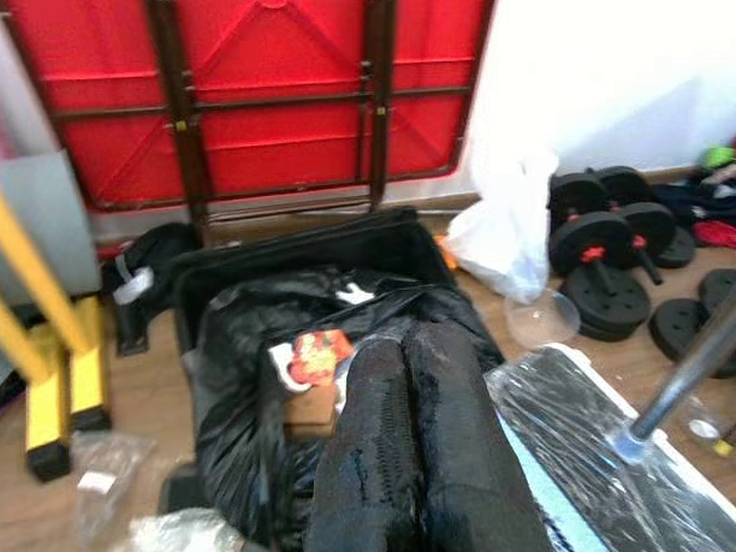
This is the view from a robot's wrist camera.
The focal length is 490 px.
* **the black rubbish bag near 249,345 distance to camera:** 33.1 in
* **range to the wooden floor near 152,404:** 37.8 in
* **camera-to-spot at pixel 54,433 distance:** 33.8 in
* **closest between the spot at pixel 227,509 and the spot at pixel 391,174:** The spot at pixel 227,509
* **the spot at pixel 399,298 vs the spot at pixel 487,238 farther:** The spot at pixel 487,238
